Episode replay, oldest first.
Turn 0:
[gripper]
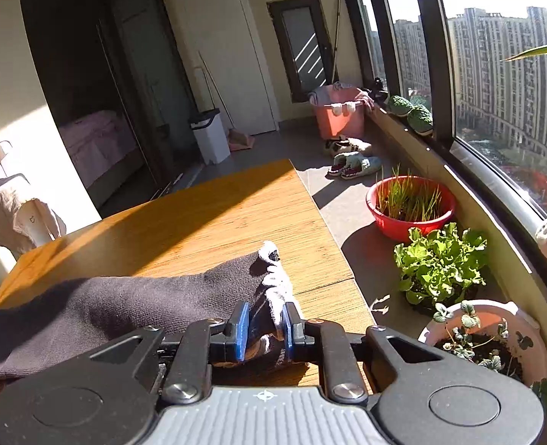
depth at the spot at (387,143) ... 63.6 inches.
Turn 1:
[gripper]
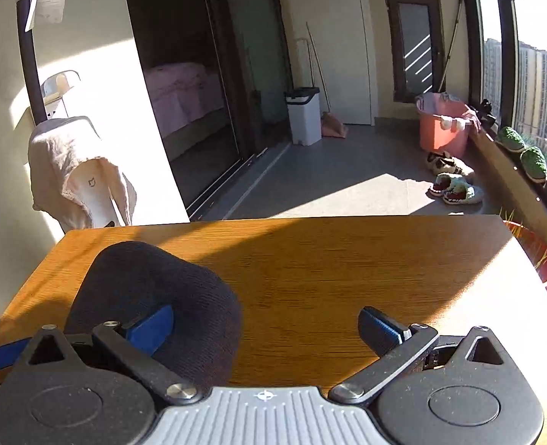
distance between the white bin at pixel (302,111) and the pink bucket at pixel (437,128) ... 35.5 inches.
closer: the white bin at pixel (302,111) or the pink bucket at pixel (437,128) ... The pink bucket.
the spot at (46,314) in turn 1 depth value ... 8.7 inches.
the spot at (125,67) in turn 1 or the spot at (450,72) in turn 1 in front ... The spot at (125,67) in turn 1.
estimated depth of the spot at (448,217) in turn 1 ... 10.2 inches.
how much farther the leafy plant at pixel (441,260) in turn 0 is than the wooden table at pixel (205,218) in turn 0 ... 13.1 inches.
